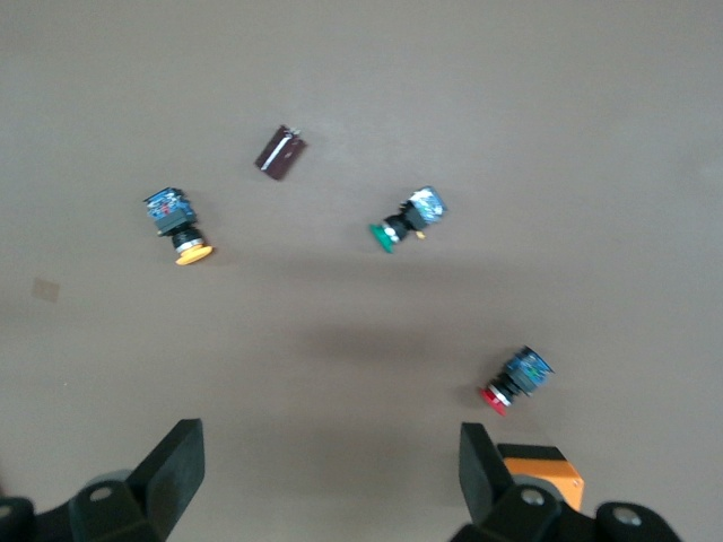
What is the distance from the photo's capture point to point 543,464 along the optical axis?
1.613 ft

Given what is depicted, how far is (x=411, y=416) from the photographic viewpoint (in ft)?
1.718

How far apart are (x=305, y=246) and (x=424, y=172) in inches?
6.06

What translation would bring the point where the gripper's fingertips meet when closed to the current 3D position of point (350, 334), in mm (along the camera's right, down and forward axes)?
(-5, 12, 343)

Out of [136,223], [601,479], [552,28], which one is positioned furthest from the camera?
[601,479]

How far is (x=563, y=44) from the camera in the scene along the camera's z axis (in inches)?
17.72

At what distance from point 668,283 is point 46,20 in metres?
0.731

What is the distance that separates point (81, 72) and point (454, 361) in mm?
518

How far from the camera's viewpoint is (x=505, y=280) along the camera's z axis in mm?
494

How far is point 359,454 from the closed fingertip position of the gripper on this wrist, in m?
0.404

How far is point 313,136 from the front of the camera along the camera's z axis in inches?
18.46

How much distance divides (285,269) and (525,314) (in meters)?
0.279

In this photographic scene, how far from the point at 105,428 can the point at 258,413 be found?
19.1cm

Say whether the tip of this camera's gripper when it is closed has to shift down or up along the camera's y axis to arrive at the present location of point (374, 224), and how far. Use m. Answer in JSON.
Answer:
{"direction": "up", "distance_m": 0.113}

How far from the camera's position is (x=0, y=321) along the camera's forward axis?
1.671ft

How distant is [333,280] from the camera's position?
496 millimetres

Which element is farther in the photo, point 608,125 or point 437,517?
point 437,517

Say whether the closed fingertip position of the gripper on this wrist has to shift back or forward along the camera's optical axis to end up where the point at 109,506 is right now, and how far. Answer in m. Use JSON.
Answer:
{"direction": "back", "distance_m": 0.062}

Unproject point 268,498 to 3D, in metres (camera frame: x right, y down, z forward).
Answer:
(-0.121, 0.284, 0.546)

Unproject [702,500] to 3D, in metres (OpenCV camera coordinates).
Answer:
(0.419, 0.283, 0.539)

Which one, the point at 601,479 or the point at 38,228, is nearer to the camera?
the point at 38,228

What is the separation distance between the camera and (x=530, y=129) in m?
0.465

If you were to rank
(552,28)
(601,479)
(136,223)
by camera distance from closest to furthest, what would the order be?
1. (552,28)
2. (136,223)
3. (601,479)

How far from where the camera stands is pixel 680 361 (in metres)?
0.508

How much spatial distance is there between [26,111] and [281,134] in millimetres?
282

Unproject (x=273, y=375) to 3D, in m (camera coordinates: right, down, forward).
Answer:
(-0.107, 0.122, 0.517)

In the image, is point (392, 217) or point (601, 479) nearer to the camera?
point (392, 217)
